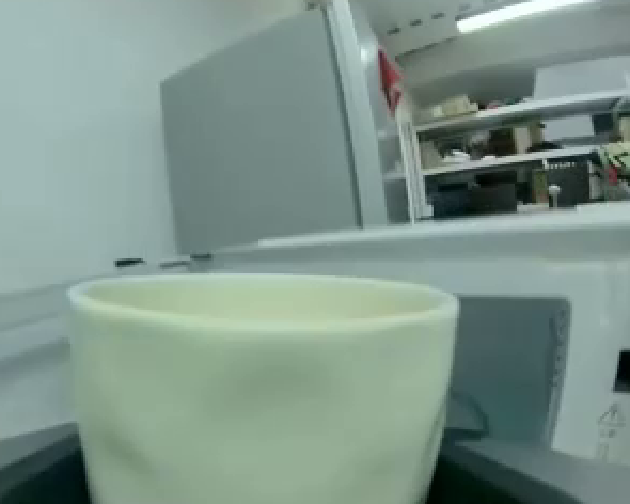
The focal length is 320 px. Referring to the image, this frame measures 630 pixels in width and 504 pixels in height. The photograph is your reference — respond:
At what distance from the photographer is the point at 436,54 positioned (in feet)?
9.51

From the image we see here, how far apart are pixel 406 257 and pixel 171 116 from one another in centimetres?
80.4

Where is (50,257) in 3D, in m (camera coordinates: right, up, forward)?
(-0.628, -0.004, 0.616)

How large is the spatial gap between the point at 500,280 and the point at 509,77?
12.600 feet

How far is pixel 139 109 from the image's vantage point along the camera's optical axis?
83.7cm

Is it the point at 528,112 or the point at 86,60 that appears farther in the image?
the point at 528,112

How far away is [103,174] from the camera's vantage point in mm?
744

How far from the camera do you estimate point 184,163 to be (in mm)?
770

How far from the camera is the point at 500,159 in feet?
8.06

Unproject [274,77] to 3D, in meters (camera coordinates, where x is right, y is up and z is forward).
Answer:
(-0.079, 0.379, 0.655)

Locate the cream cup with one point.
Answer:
(259,453)

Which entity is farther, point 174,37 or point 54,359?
point 174,37

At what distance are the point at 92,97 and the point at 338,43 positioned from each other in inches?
26.00

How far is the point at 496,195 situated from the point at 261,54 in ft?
7.35

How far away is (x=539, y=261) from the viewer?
0.15 meters

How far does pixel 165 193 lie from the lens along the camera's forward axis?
0.90 metres

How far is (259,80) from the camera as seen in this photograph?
2.193ft

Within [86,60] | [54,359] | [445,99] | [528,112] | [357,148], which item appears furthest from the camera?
[445,99]
